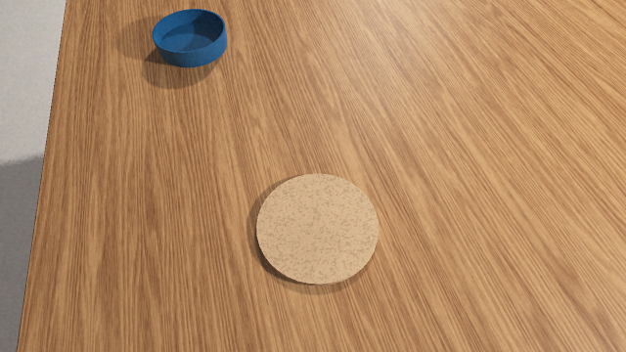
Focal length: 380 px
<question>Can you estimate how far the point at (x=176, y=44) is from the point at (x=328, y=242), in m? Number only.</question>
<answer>0.292</answer>
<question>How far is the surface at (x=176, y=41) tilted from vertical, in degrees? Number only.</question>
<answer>90</answer>
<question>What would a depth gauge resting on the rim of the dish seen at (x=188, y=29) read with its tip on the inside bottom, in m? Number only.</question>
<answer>0.016</answer>
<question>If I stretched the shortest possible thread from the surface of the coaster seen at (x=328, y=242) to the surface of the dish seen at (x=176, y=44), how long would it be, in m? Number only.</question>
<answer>0.181</answer>
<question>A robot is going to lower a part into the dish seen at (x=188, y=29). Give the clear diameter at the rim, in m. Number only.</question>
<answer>0.076</answer>
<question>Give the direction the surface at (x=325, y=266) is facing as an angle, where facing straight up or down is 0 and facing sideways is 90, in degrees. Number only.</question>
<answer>0</answer>
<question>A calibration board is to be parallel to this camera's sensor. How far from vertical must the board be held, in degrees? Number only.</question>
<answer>56</answer>
